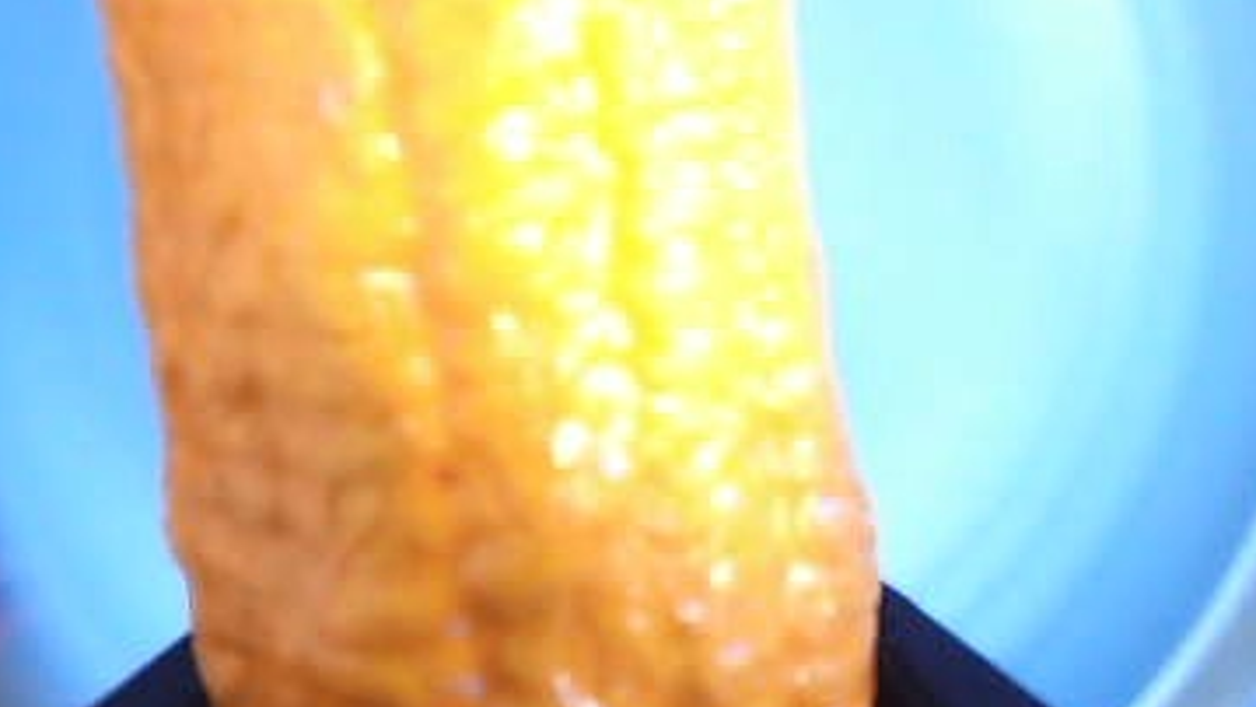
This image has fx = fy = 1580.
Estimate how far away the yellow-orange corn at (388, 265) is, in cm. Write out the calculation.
True size: about 3.8 cm
Opposite edges: (146, 295), (806, 215)
Size in the image = sqrt((806 - 146)^2 + (295 - 215)^2) = 665 px
Depth = focal length * true size / size in the image = 1580 * 3.8 / 665 = 9.0 cm
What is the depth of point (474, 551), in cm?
8.4
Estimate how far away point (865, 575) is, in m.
0.096
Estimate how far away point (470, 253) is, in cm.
8.3
